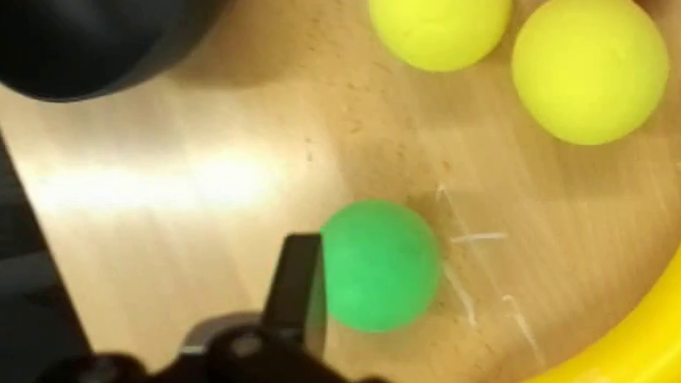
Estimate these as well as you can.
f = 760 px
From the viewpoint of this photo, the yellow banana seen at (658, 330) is 283 millimeters away.
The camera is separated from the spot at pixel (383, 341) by 386 millimeters.
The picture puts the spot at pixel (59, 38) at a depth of 414 millimeters.
